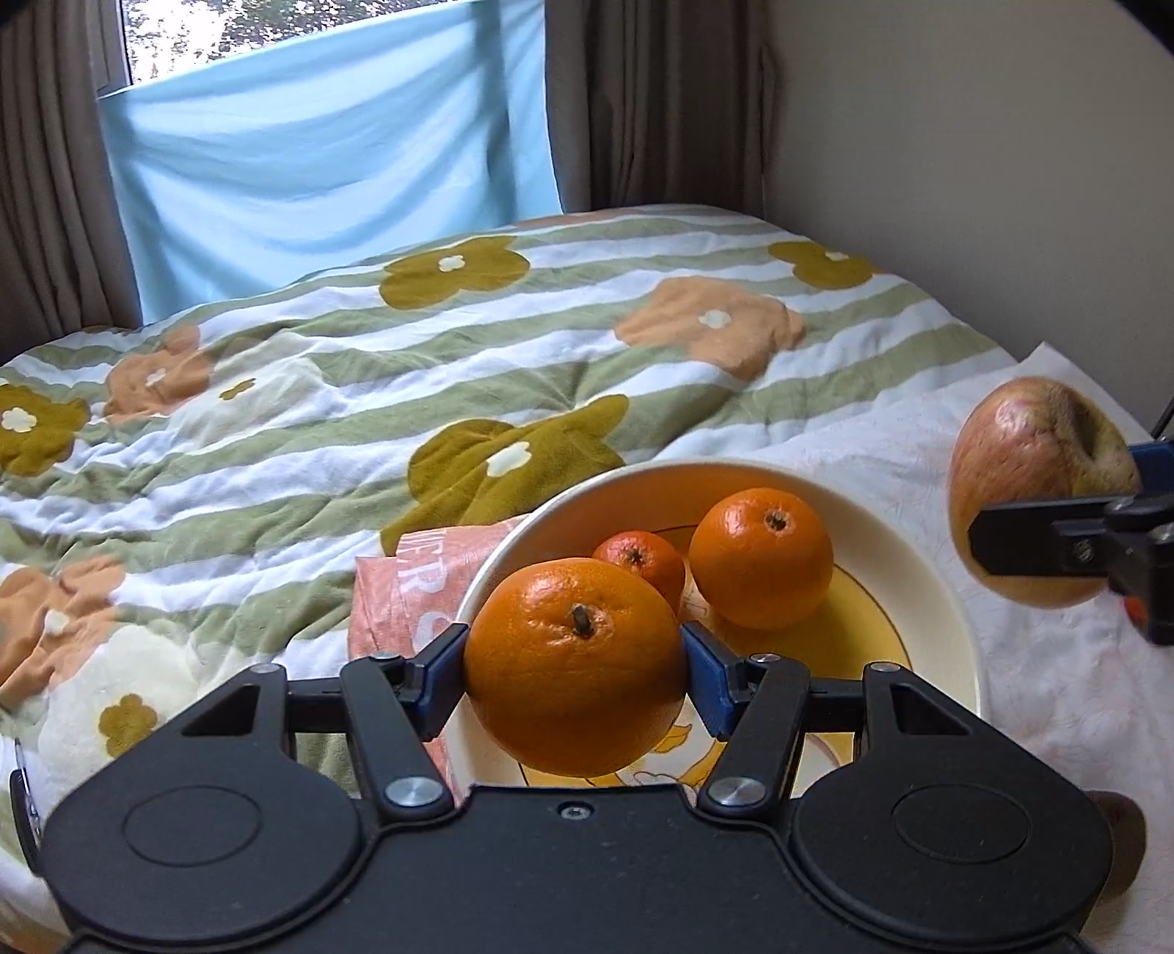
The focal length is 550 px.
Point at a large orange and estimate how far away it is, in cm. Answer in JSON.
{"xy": [574, 665], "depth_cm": 11.6}
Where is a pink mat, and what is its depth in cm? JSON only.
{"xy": [412, 588], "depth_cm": 23.0}
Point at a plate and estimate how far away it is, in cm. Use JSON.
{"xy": [947, 610], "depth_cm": 18.0}
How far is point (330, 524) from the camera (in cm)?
53.5
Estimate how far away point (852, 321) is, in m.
0.747
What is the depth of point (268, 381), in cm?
69.6
